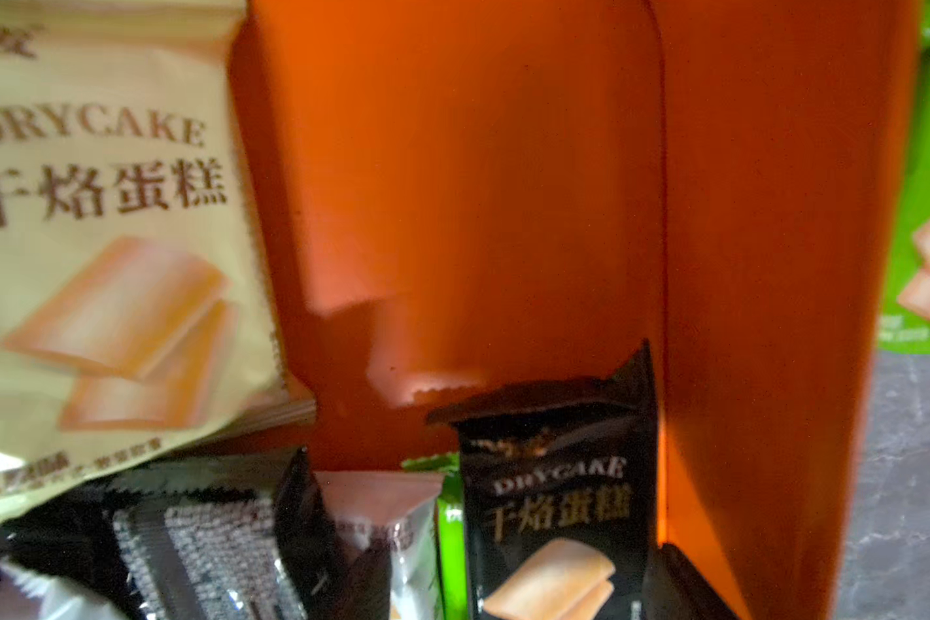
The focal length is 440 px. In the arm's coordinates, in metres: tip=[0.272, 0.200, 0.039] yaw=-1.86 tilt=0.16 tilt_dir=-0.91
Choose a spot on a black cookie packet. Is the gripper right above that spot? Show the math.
Black cookie packet: pixel (553, 518)
Spot straight below the gripper: (516, 570)
Error right in the image ≈ 0.008 m
Error up in the image ≈ 0.011 m
Image right, in the arm's axes = (cos(yaw), sin(yaw)) = (cos(-1.86), sin(-1.86)) = (-0.285, -0.958)
Image up, in the arm's axes = (-sin(yaw), cos(yaw)) = (0.958, -0.285)
Move = error right * image right + error up * image up = 0.008 * (-0.285, -0.958) + 0.011 * (0.958, -0.285) = (0.008, -0.011) m
Goal = tip + move = (0.272, 0.200) + (0.008, -0.011) = (0.280, 0.189) m
Distance to move = sqrt(0.008^2 + (-0.011)^2) = 0.014 m
Lined up (within 0.02 m)? 0.014 < 0.02, so yes
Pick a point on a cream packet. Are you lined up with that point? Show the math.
Cream packet: pixel (78, 211)
Spot straight below the gripper: (516, 570)
Error right in the image ≈ -0.068 m
Error up in the image ≈ 0.072 m
Image right, in the arm's axes = (cos(yaw), sin(yaw)) = (cos(-1.86), sin(-1.86)) = (-0.285, -0.958)
Image up, in the arm's axes = (-sin(yaw), cos(yaw)) = (0.958, -0.285)
Move = error right * image right + error up * image up = -0.068 * (-0.285, -0.958) + 0.072 * (0.958, -0.285) = (0.088, 0.045) m
Goal = tip + move = (0.272, 0.200) + (0.088, 0.045) = (0.360, 0.245) m
Distance to move = sqrt(0.088^2 + 0.045^2) = 0.099 m
Lined up (within 0.02 m)? 0.099 >= 0.02, so no
